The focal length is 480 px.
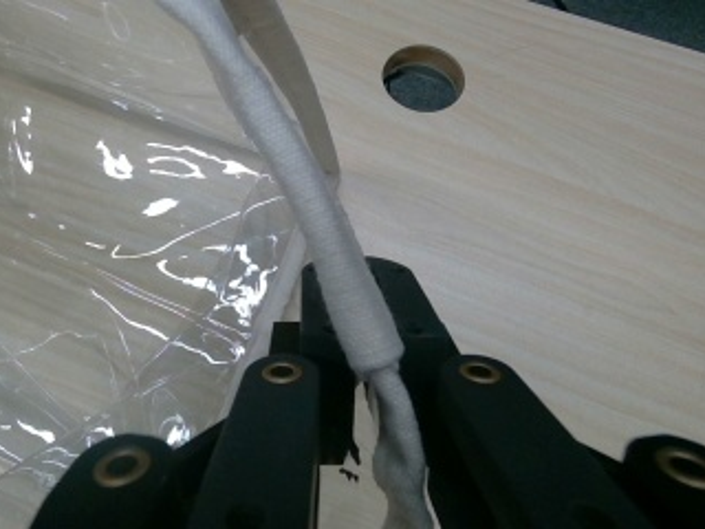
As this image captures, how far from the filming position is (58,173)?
258 mm

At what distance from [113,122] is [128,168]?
3.3cm

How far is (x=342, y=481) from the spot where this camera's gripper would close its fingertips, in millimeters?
143

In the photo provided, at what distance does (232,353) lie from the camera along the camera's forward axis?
0.769ft

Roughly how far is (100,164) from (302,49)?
0.142 metres

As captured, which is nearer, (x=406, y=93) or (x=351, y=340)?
(x=351, y=340)

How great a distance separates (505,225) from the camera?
267 millimetres

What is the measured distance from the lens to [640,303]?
0.258 meters

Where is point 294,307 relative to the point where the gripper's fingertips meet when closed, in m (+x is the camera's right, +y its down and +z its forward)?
(-0.029, 0.015, 0.131)

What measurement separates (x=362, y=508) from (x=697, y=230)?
0.230 meters

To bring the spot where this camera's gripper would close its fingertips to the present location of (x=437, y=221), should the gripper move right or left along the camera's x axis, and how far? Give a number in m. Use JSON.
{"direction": "right", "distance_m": 0.046}

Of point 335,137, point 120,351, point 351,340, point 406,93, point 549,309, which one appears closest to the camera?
point 351,340

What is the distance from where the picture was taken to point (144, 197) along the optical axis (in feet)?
0.843

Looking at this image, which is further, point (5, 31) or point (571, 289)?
point (5, 31)

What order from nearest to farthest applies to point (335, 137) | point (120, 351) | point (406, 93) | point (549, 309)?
point (120, 351) < point (549, 309) < point (335, 137) < point (406, 93)

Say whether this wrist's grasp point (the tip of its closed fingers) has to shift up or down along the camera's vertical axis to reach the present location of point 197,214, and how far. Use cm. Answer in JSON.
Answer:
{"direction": "up", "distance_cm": 3.4}

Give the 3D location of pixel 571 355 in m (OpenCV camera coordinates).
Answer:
(0.108, 0.045, 0.247)

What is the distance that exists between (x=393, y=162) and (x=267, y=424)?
0.231 m

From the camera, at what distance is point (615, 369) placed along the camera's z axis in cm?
24.6

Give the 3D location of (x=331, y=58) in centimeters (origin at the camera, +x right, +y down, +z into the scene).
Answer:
(-1.3, -12.8, 29.6)

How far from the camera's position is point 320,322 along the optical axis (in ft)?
0.283

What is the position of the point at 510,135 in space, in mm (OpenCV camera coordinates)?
(91, -75, 286)

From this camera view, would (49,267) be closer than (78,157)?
Yes

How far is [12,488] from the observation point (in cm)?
20.7

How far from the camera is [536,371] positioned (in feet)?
0.798

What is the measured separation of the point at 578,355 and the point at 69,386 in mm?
252

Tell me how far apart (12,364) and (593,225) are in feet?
1.020
